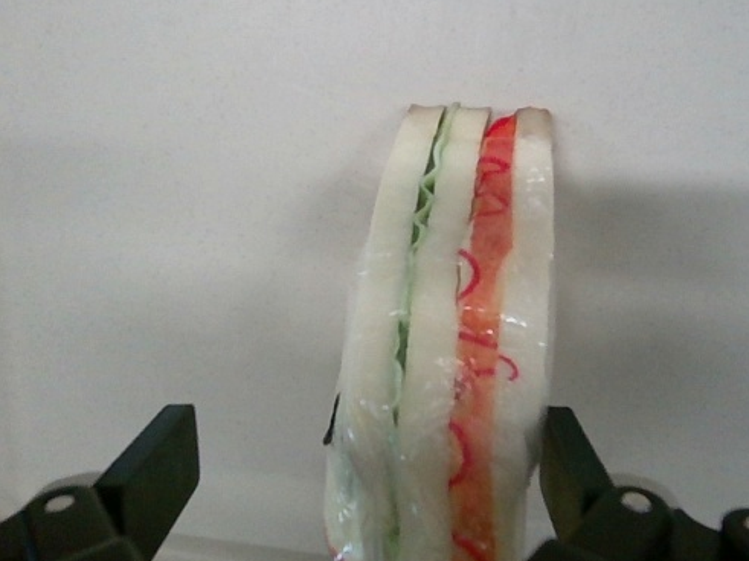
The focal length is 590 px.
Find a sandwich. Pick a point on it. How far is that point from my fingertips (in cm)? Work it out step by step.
Where the fingertips would meet: at (373, 415), depth ≈ 16.3 cm
Sandwich: at (452, 355), depth ≈ 13.4 cm
Ahead = object depth - fingertip depth = 13.4 - 16.3 = -2.9 cm
Right of the fingertips ≈ 2.0 cm
Down from the fingertips ≈ -2.3 cm
Distance = sqrt(ahead^2 + right^2 + down^2) = sqrt((-2.9)^2 + 2.0^2 + (-2.3)^2) = 4.2 cm
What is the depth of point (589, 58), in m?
0.185
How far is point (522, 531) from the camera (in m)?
0.141
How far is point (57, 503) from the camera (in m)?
0.104
